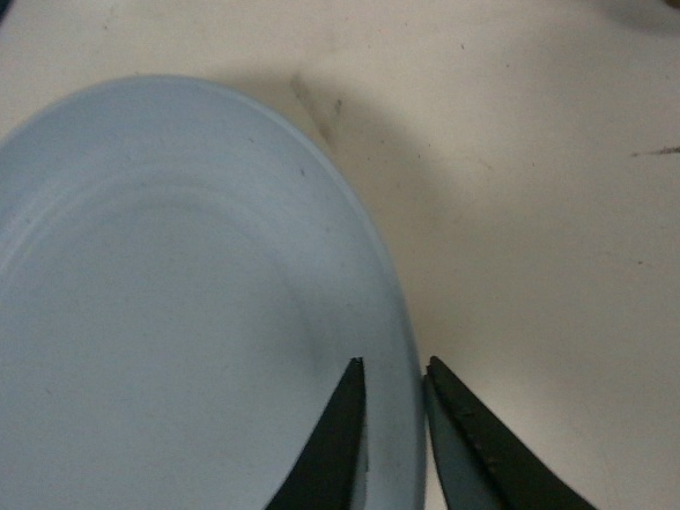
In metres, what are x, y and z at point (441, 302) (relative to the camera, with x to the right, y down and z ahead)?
(0.033, 0.016, 0.152)

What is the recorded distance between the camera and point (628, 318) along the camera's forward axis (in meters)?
0.14

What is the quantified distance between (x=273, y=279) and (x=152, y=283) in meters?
0.05

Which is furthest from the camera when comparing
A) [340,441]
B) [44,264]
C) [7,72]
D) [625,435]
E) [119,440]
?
[7,72]

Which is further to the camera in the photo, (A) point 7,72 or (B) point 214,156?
(A) point 7,72

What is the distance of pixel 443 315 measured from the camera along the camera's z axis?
0.497ft

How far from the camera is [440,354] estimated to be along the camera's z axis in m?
0.15

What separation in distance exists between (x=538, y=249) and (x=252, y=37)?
0.490 feet

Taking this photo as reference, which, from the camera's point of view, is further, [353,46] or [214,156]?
[353,46]

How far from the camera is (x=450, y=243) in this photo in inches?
6.13

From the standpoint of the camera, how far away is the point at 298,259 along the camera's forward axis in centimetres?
14.3

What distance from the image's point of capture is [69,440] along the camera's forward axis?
16.2cm

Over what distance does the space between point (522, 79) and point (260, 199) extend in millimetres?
99

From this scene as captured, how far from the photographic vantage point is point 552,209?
0.15 m

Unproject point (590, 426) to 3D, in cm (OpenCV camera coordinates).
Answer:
(7.3, 5.0, 13.3)

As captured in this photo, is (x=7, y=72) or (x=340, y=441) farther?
(x=7, y=72)

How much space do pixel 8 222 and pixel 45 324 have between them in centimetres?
4.3

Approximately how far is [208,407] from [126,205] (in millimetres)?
81

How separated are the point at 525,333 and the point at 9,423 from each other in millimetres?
190

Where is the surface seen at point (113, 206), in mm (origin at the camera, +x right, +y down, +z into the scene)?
(-85, -18, 171)

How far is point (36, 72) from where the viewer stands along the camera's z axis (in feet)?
0.81

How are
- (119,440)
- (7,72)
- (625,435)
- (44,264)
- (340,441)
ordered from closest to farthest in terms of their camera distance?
(340,441)
(625,435)
(119,440)
(44,264)
(7,72)

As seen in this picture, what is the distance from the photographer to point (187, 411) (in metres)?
0.15
